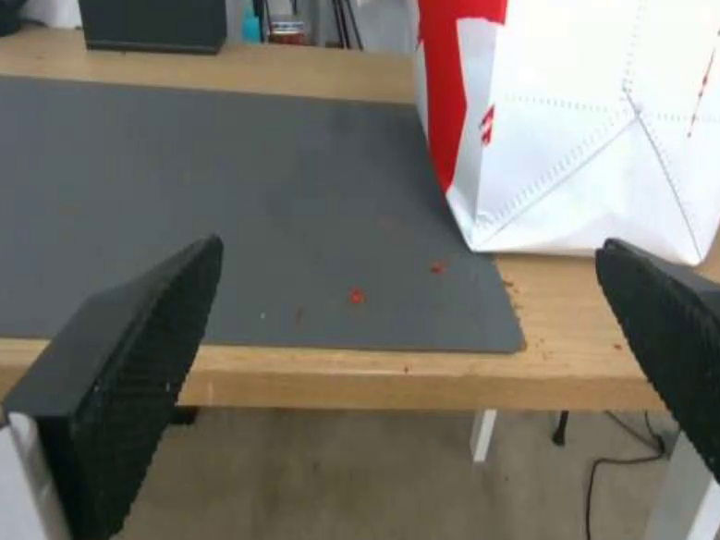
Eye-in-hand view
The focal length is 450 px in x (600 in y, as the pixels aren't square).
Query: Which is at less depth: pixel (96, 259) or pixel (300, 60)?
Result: Pixel (96, 259).
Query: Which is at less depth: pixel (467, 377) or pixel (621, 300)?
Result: Pixel (621, 300).
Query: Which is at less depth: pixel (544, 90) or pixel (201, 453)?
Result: Pixel (544, 90).
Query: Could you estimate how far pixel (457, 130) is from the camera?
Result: About 0.335 m.
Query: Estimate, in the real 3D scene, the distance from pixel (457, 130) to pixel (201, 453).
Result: About 1.031 m.
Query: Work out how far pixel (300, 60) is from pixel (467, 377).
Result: About 0.616 m.
